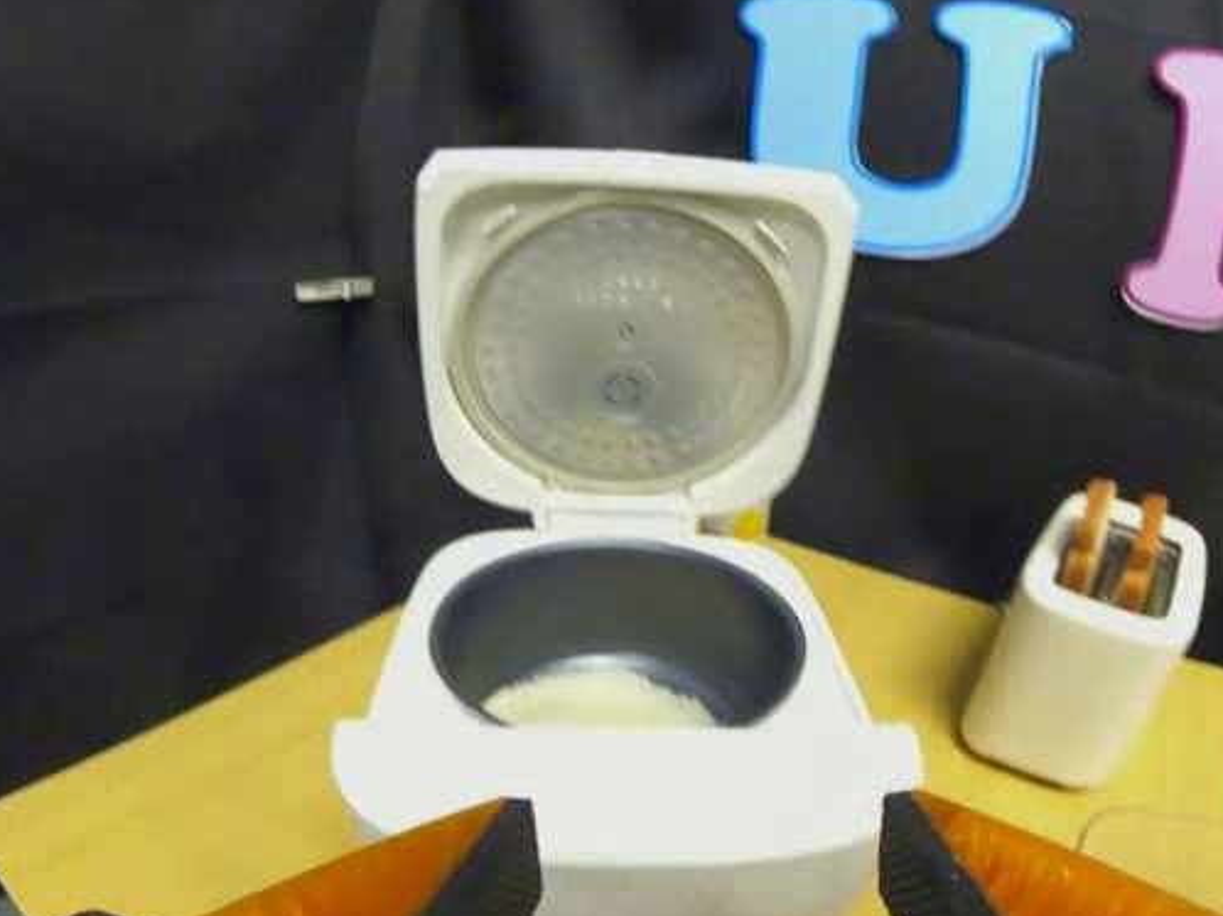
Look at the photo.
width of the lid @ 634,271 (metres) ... 0.236
